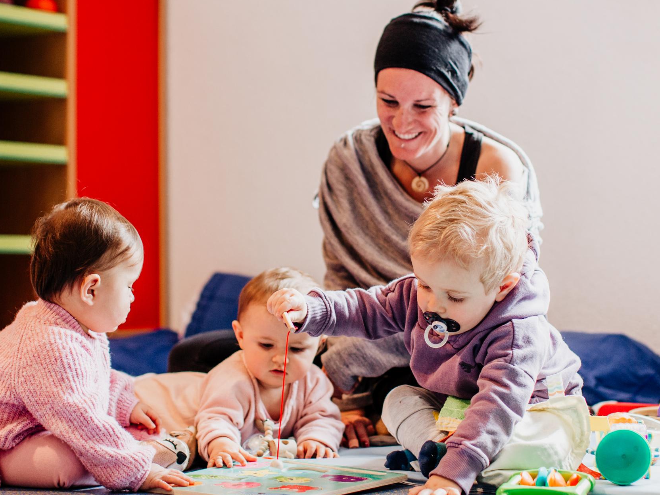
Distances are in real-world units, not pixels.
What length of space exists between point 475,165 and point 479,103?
81 centimetres

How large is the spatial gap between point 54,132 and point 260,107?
743 mm

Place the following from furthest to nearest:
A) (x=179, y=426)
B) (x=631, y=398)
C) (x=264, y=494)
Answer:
(x=631, y=398)
(x=179, y=426)
(x=264, y=494)

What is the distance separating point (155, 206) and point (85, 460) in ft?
7.59

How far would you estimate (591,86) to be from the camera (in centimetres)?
238

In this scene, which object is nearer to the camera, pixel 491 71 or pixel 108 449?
pixel 108 449

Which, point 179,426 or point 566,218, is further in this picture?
point 566,218

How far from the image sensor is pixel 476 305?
50.4 inches

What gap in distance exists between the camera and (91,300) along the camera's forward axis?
1298mm

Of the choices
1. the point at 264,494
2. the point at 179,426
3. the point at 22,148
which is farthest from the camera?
the point at 22,148

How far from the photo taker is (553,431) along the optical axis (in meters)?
1.32

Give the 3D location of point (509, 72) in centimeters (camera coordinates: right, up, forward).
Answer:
(48, 47, 252)

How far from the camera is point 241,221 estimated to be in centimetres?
321

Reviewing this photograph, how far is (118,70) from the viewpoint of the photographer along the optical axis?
341 centimetres

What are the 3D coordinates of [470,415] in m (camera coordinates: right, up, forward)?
(0.18, -0.22, 1.23)

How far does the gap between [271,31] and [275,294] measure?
1.95 m

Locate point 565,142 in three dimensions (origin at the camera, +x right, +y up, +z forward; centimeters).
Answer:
(61, 27, 242)

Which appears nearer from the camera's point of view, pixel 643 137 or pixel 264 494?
pixel 264 494

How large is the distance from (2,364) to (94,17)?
2.31 m

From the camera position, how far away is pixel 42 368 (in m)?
1.26

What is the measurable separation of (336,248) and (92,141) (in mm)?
1677

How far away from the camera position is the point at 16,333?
1308mm

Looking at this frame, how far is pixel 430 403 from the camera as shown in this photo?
145cm
